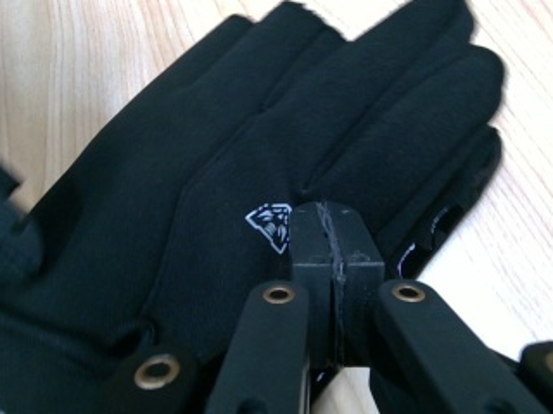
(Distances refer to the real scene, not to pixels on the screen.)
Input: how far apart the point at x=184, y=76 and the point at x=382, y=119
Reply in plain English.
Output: That's roughly 75mm.
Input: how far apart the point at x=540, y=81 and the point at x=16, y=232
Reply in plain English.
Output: That's roughly 177mm.
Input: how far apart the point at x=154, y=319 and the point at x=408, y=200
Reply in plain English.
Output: That's roughly 78mm.
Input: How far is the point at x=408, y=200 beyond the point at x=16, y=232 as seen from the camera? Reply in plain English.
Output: Roughly 26mm.
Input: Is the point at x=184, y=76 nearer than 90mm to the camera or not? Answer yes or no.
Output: No
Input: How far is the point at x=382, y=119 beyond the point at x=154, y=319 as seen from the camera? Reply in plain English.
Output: Looks like 22mm.
